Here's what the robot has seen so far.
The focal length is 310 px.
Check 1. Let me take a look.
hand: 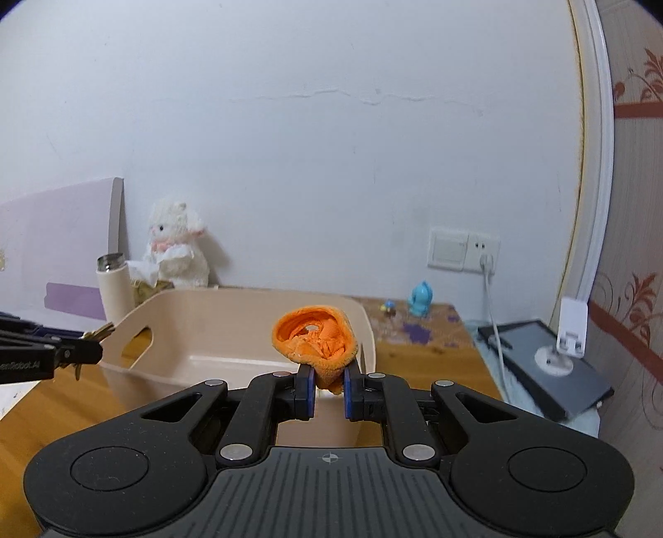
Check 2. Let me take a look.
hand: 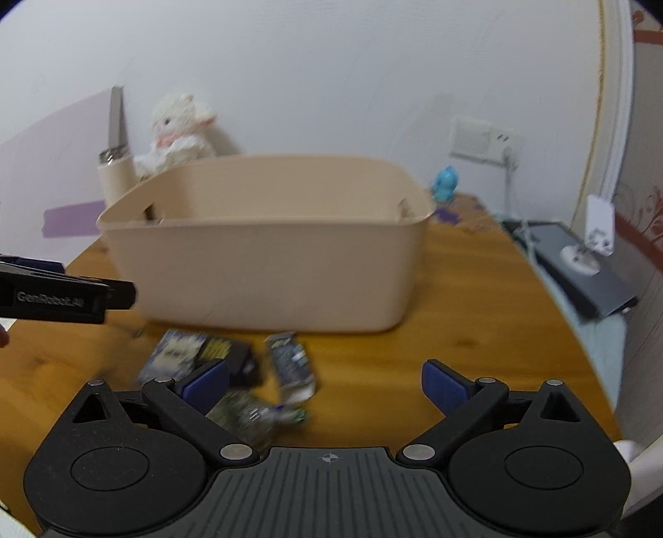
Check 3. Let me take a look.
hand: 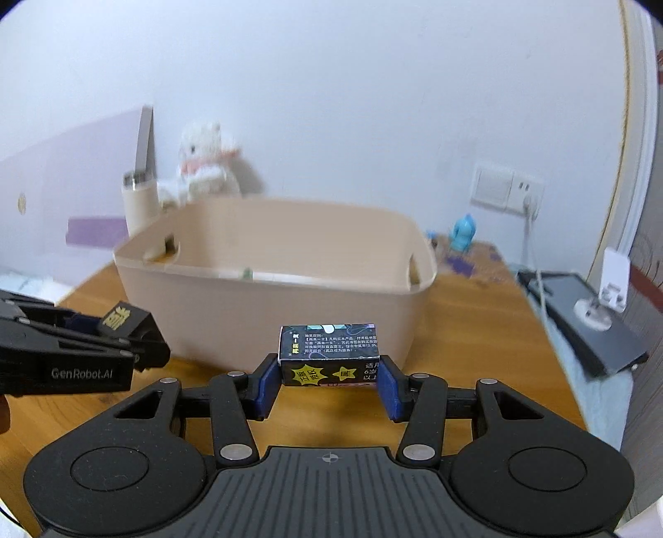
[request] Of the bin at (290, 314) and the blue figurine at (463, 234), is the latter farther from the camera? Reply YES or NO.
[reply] YES.
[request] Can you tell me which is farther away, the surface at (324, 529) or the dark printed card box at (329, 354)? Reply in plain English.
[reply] From the camera's viewpoint, the farther of the surface at (324, 529) and the dark printed card box at (329, 354) is the dark printed card box at (329, 354).
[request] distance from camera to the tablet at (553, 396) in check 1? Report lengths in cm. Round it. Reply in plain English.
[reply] From where the picture was taken, the tablet at (553, 396) in check 1 is about 43 centimeters away.
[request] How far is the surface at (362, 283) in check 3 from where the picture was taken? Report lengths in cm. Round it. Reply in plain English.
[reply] The surface at (362, 283) in check 3 has a depth from the camera of 42 centimeters.
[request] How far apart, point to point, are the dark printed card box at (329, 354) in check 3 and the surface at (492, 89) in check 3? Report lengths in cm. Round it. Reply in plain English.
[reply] The Euclidean distance from the dark printed card box at (329, 354) in check 3 to the surface at (492, 89) in check 3 measures 64 centimeters.
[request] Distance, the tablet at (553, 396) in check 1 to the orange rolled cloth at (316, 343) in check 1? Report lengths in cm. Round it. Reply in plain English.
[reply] The orange rolled cloth at (316, 343) in check 1 lies at a distance from the tablet at (553, 396) in check 1 of about 54 centimeters.
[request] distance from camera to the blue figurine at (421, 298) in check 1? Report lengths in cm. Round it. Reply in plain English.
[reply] The z-distance from the camera to the blue figurine at (421, 298) in check 1 is 62 centimeters.
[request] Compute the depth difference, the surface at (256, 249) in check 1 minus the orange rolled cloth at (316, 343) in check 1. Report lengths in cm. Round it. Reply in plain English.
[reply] The depth of the surface at (256, 249) in check 1 exceeds that of the orange rolled cloth at (316, 343) in check 1 by 56 centimeters.
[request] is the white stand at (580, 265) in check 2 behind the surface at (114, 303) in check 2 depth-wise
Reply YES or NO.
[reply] YES.
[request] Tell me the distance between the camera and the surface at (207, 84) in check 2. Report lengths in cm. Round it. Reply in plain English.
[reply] The distance from the camera to the surface at (207, 84) in check 2 comes out to 52 centimeters.
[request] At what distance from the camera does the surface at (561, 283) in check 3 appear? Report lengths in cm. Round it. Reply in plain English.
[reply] The surface at (561, 283) in check 3 lies at roughly 56 centimeters from the camera.
